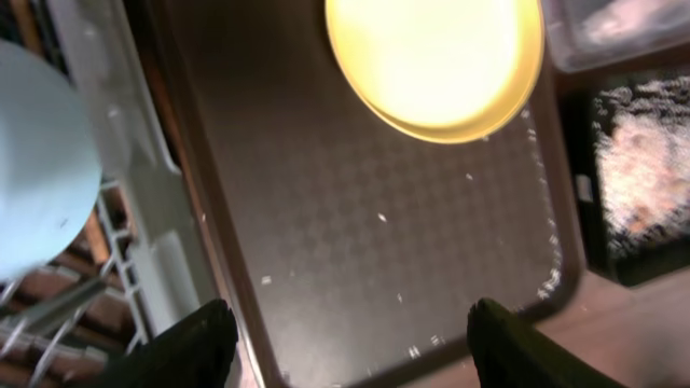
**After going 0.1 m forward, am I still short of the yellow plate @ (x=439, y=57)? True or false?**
True.

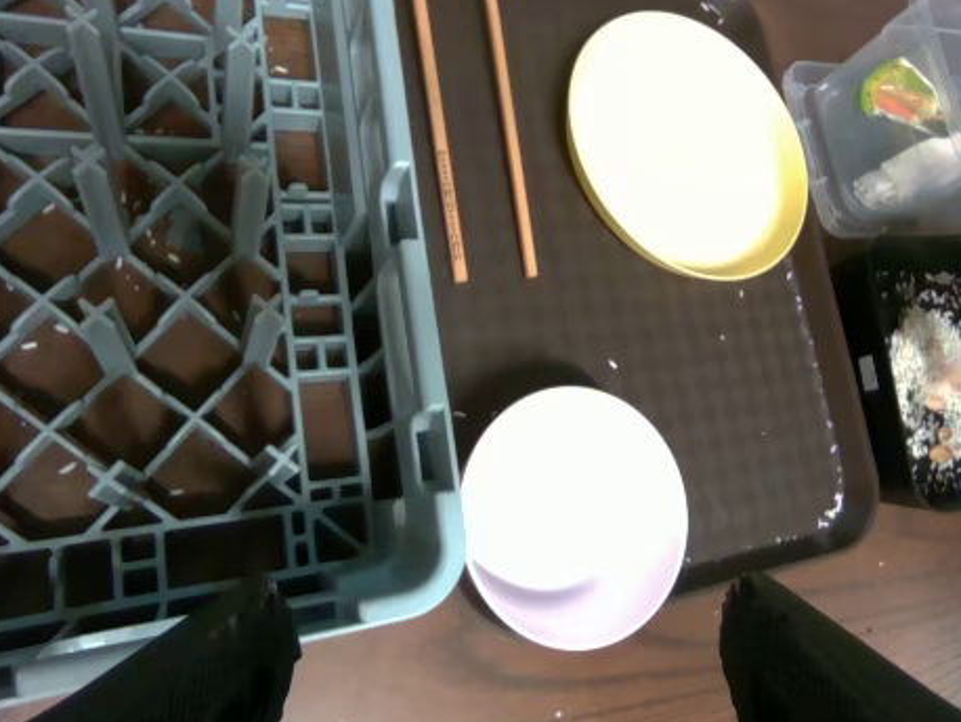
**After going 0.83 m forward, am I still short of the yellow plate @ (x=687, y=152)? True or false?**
False.

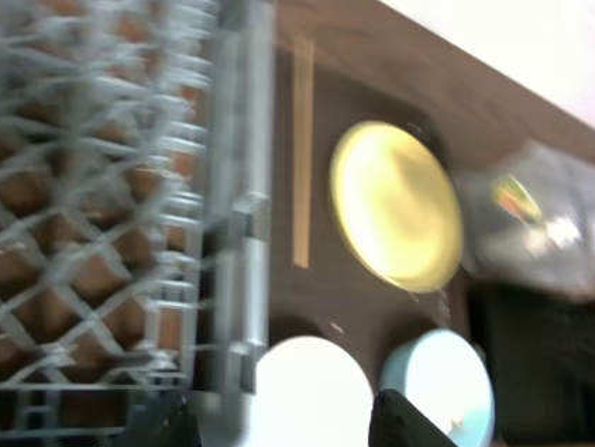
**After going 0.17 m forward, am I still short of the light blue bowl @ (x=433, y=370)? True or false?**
True.

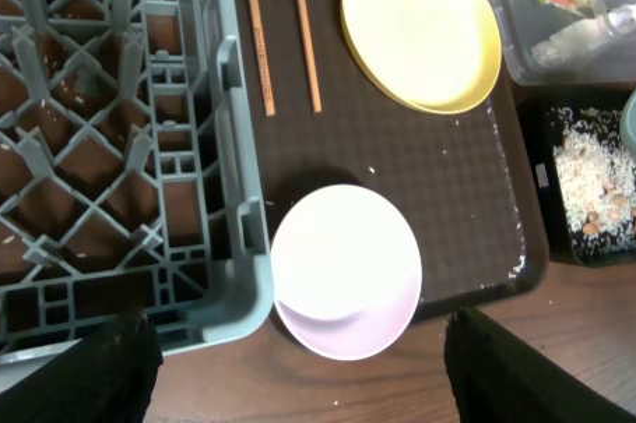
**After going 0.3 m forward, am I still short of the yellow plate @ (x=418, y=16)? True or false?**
True.

